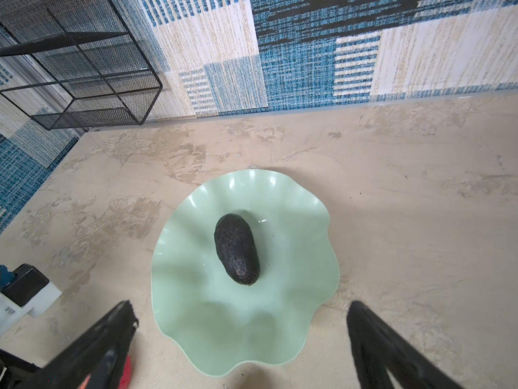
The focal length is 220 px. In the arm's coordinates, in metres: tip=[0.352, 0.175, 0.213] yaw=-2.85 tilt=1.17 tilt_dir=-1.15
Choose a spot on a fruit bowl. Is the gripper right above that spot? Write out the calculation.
Fruit bowl: pixel (232, 323)
Where the gripper would land: (281, 351)
Error right in the picture ≈ -0.061 m
Error up in the picture ≈ 0.032 m
Picture right, in the arm's axes = (cos(yaw), sin(yaw)) = (cos(-2.85), sin(-2.85)) = (-0.958, -0.287)
Picture up, in the arm's axes = (-sin(yaw), cos(yaw)) = (0.287, -0.958)
Move = error right · picture right + error up · picture up = -0.061 · (-0.958, -0.287) + 0.032 · (0.287, -0.958) = (0.068, -0.013) m
New position = tip + move = (0.352, 0.175) + (0.068, -0.013) = (0.420, 0.162) m
Distance to move = √(0.068² + (-0.013)²) = 0.069 m
Lined up (within 0.02 m)? 0.069 ≥ 0.02, so no
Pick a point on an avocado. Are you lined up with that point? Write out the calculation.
Avocado: pixel (236, 250)
Where the gripper would land: (281, 351)
Error right in the picture ≈ -0.044 m
Error up in the picture ≈ 0.099 m
Picture right, in the arm's axes = (cos(yaw), sin(yaw)) = (cos(-2.85), sin(-2.85)) = (-0.958, -0.287)
Picture up, in the arm's axes = (-sin(yaw), cos(yaw)) = (0.287, -0.958)
Move = error right · picture right + error up · picture up = -0.044 · (-0.958, -0.287) + 0.099 · (0.287, -0.958) = (0.071, -0.082) m
New position = tip + move = (0.352, 0.175) + (0.071, -0.082) = (0.423, 0.093) m
Distance to move = √(0.071² + (-0.082)²) = 0.108 m
Lined up (within 0.02 m)? 0.108 ≥ 0.02, so no
